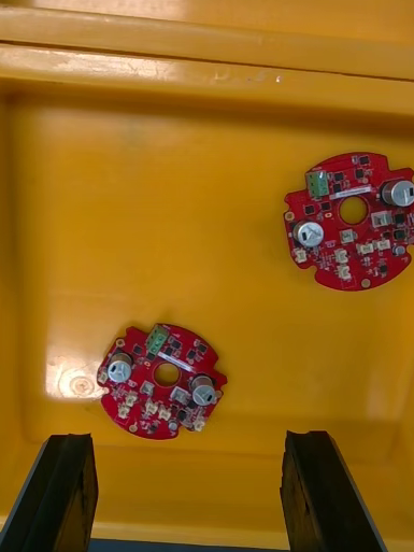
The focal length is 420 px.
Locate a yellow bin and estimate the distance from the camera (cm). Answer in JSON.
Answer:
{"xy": [41, 182], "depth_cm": 27.1}

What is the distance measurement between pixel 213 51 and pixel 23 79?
9.2 cm

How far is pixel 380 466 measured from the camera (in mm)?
360

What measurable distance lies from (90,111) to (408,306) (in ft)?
0.845

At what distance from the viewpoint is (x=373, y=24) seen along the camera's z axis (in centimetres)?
24.5

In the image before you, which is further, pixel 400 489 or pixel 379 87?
pixel 400 489

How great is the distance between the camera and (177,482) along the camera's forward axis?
0.330 metres

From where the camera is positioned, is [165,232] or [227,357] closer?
[165,232]

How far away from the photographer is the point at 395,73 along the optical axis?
0.647 ft

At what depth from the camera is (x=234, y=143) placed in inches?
10.47

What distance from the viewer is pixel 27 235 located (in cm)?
28.3

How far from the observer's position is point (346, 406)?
343 millimetres

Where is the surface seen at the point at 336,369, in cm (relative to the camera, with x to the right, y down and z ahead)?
(9.8, 7.1, 33.0)

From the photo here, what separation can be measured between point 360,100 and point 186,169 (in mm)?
113

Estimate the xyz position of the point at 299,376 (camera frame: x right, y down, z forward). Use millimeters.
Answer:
(70, 76, 331)

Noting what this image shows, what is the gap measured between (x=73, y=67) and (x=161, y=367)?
212 mm

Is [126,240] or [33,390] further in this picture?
[33,390]

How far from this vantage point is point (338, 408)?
34.3 cm
